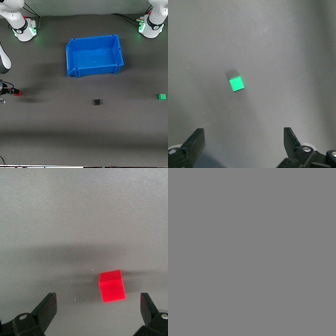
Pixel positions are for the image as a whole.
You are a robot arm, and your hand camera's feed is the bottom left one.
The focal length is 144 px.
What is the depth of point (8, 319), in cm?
26.7
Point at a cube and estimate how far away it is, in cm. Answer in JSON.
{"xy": [112, 286], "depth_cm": 20.5}
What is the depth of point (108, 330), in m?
0.272
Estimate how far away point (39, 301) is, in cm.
25.8
